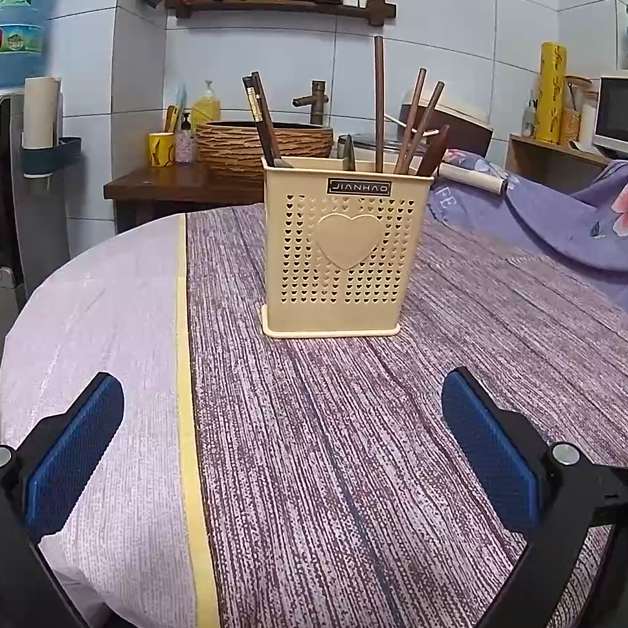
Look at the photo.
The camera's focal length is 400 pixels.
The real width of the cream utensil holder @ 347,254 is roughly 132 mm.
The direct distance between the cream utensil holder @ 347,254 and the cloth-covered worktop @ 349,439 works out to 152 mm.
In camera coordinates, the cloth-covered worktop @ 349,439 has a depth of 243 mm.
